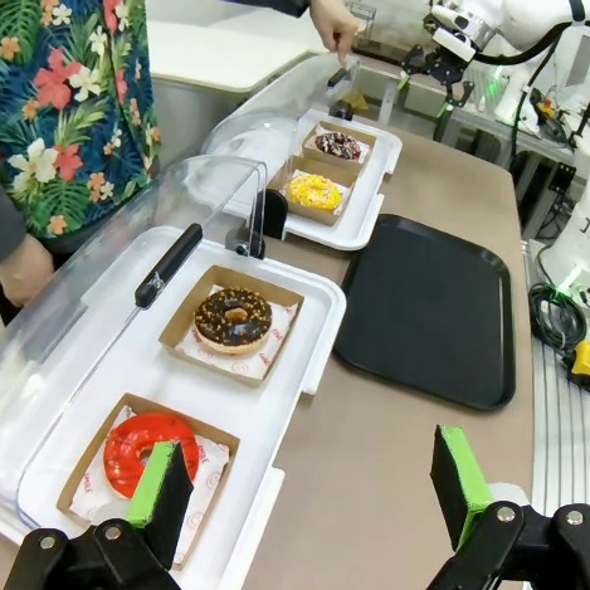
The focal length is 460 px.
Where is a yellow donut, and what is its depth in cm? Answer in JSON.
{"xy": [313, 191], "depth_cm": 73.7}
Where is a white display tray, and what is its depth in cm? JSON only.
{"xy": [350, 233], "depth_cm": 72.2}
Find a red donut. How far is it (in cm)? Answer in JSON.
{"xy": [131, 440], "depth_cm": 40.4}
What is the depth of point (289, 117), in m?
0.60
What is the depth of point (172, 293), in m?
0.58
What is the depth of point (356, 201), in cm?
78.7
